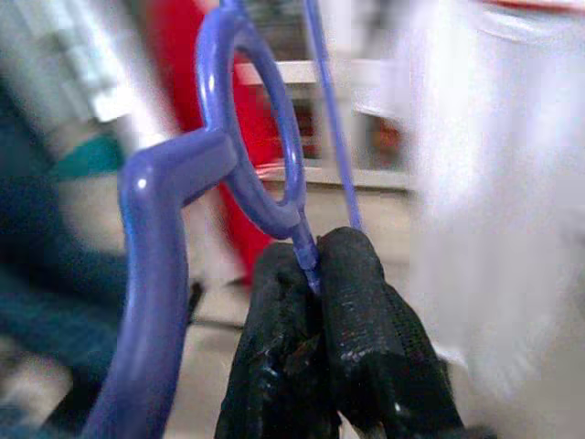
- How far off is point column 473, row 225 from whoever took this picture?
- roughly 576 millimeters
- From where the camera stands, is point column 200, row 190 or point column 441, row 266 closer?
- point column 200, row 190
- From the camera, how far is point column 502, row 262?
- roughly 549 millimeters
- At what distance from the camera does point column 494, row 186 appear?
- roughly 529 millimeters
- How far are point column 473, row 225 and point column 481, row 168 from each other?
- roughly 92 millimeters
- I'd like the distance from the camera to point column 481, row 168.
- roughly 538 millimeters
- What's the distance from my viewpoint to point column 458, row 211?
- roughly 590 millimeters
